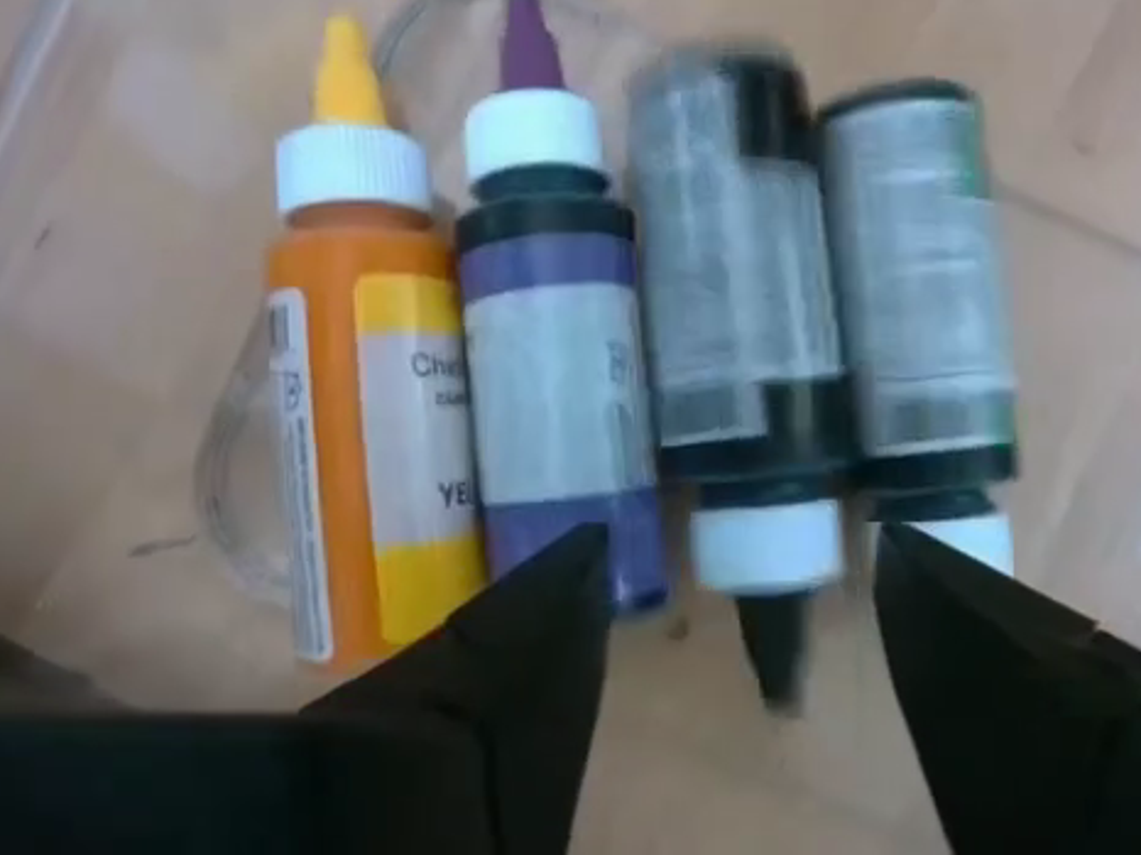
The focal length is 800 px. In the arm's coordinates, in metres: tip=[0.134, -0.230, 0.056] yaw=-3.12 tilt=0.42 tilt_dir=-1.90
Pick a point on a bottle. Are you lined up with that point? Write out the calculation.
Bottle: at (363, 295)
Going straight down, the gripper lands at: (666, 520)
Gap right in the picture: about -0.058 m
Gap up in the picture: about 0.043 m
Picture right, in the arm's axes = (cos(yaw), sin(yaw)) = (cos(-3.12), sin(-3.12)) = (-1.000, -0.022)
Picture up, in the arm's axes = (-sin(yaw), cos(yaw)) = (0.022, -1.000)
Move = gap right * picture right + gap up * picture up = -0.058 * (-1.000, -0.022) + 0.043 * (0.022, -1.000) = (0.059, -0.042) m
Goal = tip + move = (0.134, -0.230) + (0.059, -0.042) = (0.193, -0.272) m
Length of the move = sqrt(0.059^2 + (-0.042)^2) = 0.072 m
Lined up (within 0.02 m)? 0.072 >= 0.02, so no
